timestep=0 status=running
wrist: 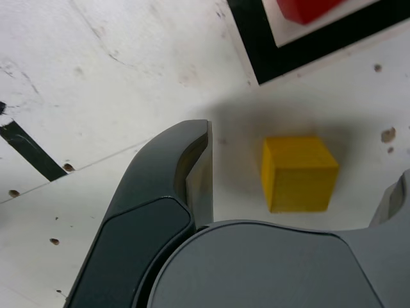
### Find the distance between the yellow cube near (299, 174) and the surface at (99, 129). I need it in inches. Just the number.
5.6

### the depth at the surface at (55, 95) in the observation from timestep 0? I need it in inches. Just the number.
6.7

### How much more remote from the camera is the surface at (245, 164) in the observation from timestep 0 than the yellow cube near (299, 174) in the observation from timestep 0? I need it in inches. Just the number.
1.8

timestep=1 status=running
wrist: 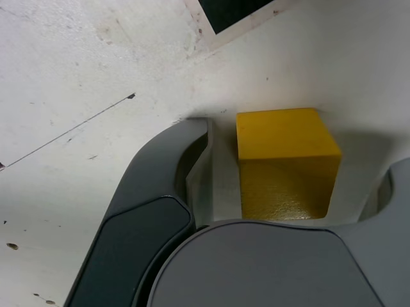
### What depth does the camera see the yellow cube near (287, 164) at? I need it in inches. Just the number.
3.9

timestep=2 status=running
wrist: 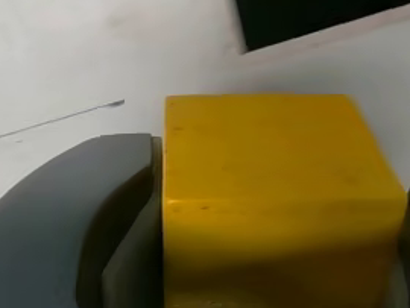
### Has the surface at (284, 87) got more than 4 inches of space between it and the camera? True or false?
True.

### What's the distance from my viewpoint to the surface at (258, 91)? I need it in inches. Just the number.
9.4

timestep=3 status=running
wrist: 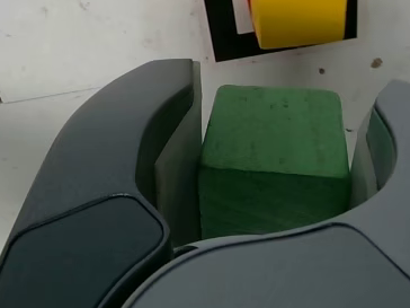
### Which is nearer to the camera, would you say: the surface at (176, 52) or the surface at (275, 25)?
surface at (275, 25)

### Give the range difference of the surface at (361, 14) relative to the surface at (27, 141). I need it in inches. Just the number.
-2.2

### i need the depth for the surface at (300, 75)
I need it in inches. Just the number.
12.4

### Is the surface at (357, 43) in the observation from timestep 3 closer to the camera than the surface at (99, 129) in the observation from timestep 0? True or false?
False.

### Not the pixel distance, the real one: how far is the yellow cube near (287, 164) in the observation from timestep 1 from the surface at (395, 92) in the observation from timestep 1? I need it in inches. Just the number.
2.8

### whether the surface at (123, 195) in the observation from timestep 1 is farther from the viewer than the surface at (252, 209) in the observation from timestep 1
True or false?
False.

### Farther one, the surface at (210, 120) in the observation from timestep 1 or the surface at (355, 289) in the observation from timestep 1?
surface at (210, 120) in the observation from timestep 1

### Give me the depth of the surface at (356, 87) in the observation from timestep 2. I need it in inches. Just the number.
9.5

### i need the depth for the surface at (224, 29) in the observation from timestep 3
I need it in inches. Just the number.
11.4

